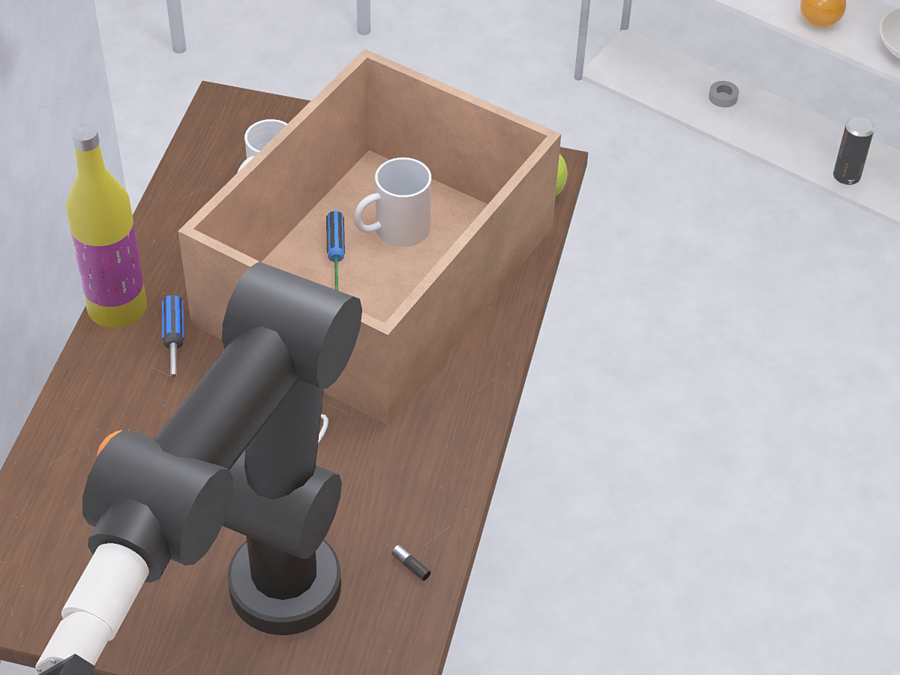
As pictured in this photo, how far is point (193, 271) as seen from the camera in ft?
6.96

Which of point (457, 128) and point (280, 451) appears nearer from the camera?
point (280, 451)

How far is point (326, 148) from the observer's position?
230.0 cm

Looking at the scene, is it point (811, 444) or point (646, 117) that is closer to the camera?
point (811, 444)

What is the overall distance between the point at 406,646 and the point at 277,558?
0.18 metres

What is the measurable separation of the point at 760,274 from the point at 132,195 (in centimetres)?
117.7

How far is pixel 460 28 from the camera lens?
3.61 metres

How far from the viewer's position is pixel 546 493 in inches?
111.95

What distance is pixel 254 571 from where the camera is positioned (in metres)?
1.89

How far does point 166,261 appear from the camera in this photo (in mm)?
2277

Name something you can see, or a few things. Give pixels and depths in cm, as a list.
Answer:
- battery (411, 562): 196.6 cm
- bottle (103, 237): 207.7 cm

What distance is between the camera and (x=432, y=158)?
2.35 m

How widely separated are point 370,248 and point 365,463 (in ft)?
1.15

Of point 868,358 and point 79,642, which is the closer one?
point 79,642

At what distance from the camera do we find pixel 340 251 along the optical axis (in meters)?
2.26

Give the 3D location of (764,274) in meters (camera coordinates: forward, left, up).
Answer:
(3.172, -0.574, 0.116)

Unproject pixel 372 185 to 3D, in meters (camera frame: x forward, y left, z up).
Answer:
(2.372, 0.106, 0.207)

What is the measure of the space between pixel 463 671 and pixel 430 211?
75.4 centimetres
